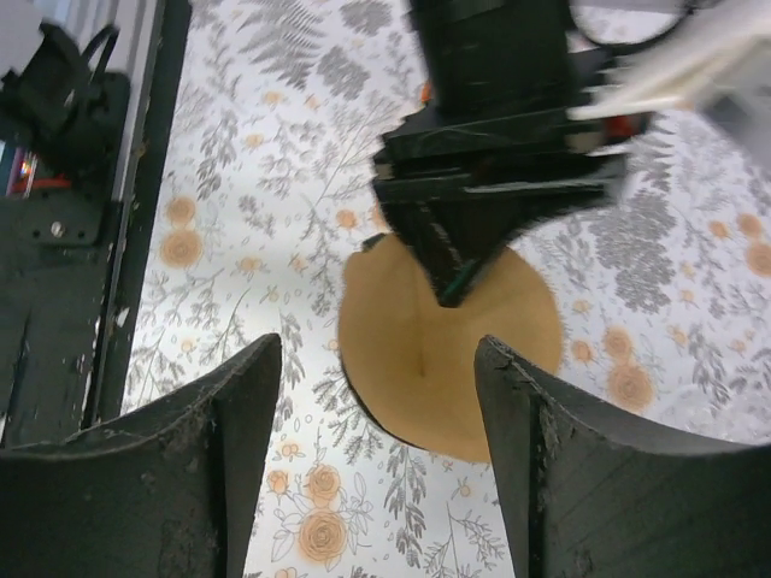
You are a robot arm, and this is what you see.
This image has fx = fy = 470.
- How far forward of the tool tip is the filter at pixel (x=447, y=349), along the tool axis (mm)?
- 63 millimetres
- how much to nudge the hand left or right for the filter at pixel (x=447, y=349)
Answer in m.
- right by 0.039 metres
